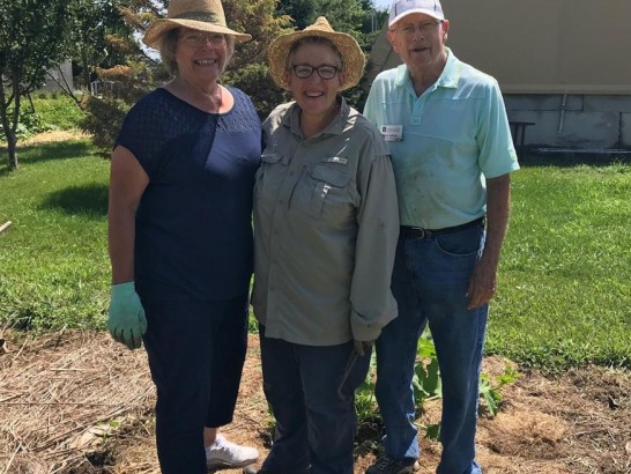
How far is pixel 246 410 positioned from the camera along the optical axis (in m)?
3.76

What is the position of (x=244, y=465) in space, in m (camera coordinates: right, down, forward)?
(-0.34, 1.08, 3.26)

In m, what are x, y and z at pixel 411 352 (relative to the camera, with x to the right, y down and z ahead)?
(0.42, 0.50, 2.94)

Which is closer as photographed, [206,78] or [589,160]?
[206,78]

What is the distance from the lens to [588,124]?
12.8 m

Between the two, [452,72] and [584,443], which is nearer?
[452,72]

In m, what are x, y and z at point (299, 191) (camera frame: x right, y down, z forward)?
(-0.06, -0.17, 2.48)

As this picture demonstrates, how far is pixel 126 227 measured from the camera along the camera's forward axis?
253cm

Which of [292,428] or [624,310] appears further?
[624,310]

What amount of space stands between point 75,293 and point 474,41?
10057 mm

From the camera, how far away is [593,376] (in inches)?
159

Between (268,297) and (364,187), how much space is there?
1.93ft

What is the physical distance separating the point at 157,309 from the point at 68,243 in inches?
202

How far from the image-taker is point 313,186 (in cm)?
246

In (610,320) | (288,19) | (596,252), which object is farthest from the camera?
(288,19)

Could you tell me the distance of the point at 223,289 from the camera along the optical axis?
2.71 metres

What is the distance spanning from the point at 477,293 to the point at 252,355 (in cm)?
221

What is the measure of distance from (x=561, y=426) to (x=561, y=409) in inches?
7.4

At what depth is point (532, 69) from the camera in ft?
42.0

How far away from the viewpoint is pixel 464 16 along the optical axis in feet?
42.7

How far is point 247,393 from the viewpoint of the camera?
3934 millimetres

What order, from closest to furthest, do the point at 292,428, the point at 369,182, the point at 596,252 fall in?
the point at 369,182 < the point at 292,428 < the point at 596,252

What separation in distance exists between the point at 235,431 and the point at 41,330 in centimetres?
196
